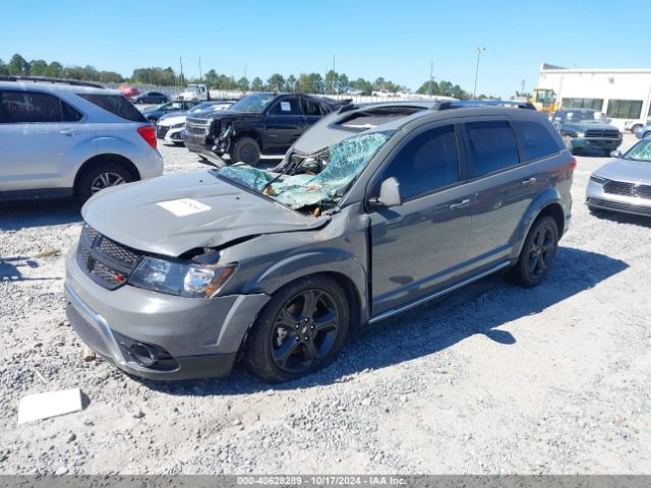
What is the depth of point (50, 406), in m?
3.000
